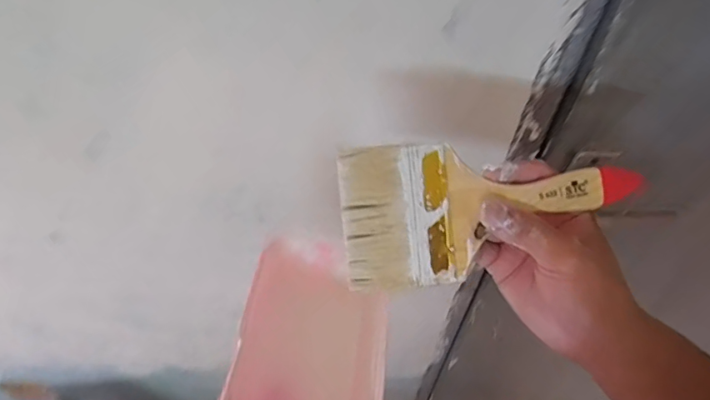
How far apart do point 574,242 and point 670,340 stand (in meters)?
0.107

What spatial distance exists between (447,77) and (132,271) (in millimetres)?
531

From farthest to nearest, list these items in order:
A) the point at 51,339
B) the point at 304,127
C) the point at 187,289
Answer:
1. the point at 51,339
2. the point at 187,289
3. the point at 304,127

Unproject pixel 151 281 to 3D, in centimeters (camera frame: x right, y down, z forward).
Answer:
(-30.5, 12.2, 76.9)

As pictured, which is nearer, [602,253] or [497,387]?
[602,253]

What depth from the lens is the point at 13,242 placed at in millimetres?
679

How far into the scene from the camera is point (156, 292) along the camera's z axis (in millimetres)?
796

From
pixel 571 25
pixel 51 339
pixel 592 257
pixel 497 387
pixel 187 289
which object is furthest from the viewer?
pixel 497 387

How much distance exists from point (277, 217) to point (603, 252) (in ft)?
1.315

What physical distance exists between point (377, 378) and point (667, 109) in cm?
67.8

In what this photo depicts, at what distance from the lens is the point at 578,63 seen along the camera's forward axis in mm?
469

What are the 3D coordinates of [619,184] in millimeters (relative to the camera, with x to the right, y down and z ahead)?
(175, -10, 340)

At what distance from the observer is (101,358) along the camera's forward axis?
3.230 feet

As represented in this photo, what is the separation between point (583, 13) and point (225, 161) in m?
0.384

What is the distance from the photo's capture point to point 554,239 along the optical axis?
319 millimetres

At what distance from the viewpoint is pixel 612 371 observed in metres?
0.342

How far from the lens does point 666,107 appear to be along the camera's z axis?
0.789m

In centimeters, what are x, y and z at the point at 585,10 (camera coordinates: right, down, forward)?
(19.2, -15.8, 42.7)

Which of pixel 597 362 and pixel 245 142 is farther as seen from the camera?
pixel 245 142

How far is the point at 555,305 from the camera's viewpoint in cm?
33.0

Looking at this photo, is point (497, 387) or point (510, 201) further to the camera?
point (497, 387)

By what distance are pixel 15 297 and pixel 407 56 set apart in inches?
27.94

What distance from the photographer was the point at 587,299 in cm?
31.8
